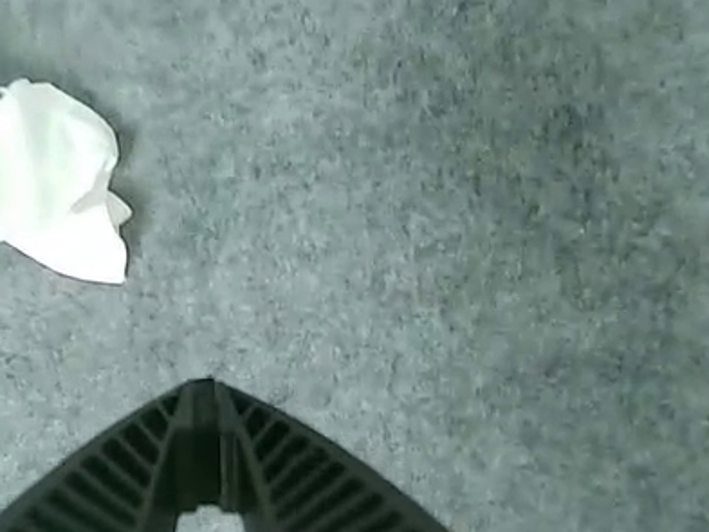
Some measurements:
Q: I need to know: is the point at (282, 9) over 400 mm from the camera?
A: No.
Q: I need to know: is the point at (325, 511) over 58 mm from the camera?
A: Yes.
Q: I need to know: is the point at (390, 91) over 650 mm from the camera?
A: No.
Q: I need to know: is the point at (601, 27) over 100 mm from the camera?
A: Yes.
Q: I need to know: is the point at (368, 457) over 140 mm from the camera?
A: Yes.
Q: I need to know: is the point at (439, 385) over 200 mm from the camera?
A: Yes.
